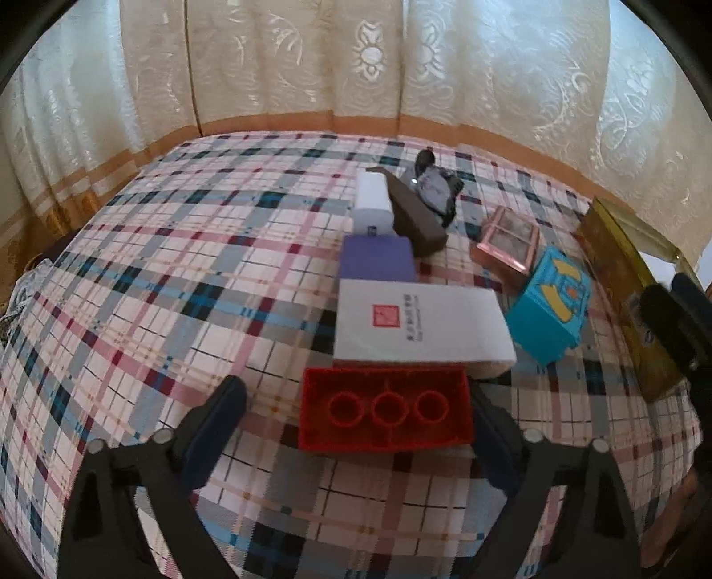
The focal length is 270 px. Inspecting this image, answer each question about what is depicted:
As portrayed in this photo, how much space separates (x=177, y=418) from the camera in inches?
4.04

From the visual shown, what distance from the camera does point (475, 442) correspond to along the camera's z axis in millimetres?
83

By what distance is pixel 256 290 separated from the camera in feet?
0.49

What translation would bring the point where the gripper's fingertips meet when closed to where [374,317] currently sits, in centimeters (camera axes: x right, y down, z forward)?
(1.1, -3.0, -2.1)

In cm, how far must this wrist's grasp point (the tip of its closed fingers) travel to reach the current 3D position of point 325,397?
3.5

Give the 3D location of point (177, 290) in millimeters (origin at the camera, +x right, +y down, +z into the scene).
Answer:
(-109, -9, 149)

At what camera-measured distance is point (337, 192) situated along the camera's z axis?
214 millimetres

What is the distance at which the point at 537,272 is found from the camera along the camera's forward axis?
0.12 metres

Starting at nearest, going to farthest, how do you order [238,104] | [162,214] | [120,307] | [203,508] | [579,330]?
[203,508], [579,330], [120,307], [162,214], [238,104]

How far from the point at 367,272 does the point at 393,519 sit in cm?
11.4

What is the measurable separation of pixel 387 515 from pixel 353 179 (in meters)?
0.25

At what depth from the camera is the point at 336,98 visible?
0.907 ft

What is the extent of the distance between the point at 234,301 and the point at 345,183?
14.6 cm

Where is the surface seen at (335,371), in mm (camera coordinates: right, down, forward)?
(-5, 24, 96)

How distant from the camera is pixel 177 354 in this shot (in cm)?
12.3

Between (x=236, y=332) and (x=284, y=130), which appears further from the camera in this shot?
(x=284, y=130)

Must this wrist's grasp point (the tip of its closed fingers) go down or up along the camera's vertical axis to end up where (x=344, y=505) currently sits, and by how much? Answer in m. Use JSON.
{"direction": "down", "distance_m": 0.044}

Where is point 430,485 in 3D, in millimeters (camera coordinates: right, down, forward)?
(34, 75, 91)

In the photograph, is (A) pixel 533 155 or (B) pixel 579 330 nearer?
(B) pixel 579 330

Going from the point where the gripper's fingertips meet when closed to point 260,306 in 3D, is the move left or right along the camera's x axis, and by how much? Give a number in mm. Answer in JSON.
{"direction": "left", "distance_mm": 48}

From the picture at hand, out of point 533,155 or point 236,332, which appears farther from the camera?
point 533,155

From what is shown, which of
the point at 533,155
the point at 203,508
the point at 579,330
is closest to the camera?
the point at 203,508

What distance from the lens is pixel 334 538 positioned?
7.7cm

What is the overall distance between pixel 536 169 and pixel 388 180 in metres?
0.27

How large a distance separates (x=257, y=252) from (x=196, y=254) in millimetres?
47

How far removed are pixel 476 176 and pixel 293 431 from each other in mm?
295

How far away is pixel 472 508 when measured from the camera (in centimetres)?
8.3
